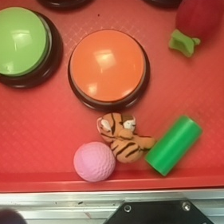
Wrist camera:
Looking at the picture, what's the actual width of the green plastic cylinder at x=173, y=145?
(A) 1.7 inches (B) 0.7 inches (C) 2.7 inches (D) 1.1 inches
(D) 1.1 inches
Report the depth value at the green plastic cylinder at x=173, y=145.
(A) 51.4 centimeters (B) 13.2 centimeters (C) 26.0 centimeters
(C) 26.0 centimeters
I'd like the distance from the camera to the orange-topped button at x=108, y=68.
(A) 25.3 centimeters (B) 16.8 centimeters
(A) 25.3 centimeters
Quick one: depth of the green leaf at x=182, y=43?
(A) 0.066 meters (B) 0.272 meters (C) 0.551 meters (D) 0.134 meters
(B) 0.272 meters
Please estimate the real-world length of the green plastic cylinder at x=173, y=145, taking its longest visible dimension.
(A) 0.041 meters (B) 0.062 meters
(B) 0.062 meters
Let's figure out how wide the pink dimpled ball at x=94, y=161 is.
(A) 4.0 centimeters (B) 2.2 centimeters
(A) 4.0 centimeters
